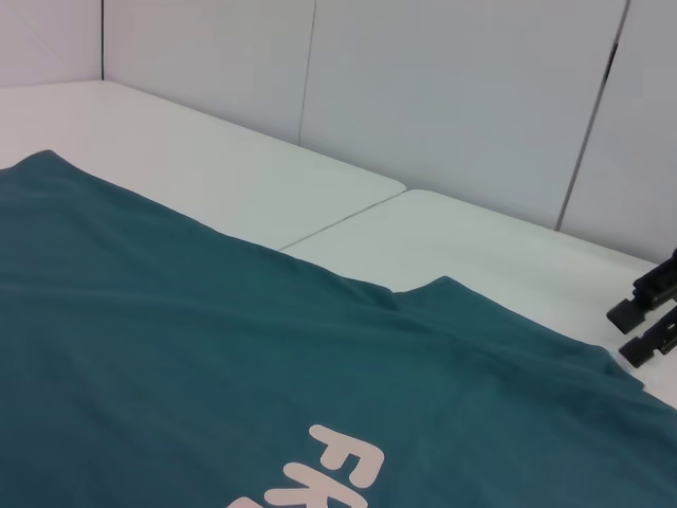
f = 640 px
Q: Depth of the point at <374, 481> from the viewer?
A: The photo places the point at <374, 481> at a depth of 35.3 cm.
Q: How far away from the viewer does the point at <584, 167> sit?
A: The camera is separated from the point at <584, 167> by 76.1 cm.
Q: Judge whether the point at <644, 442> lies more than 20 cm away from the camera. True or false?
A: True.
